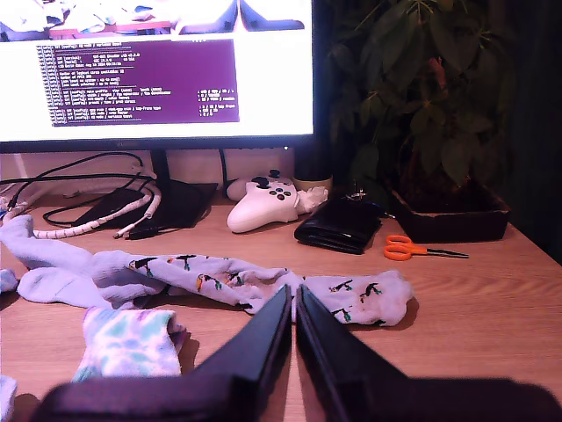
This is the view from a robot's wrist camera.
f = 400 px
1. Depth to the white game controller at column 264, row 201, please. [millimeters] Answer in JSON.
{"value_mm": 549}
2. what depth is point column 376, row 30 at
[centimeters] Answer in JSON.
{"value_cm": 50.1}
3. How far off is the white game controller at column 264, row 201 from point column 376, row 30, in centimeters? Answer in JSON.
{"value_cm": 26.1}
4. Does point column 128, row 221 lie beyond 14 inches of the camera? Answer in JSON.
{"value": true}
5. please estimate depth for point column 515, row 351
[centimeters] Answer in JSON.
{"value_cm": 32.2}
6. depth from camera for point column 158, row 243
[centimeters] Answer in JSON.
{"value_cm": 52.9}
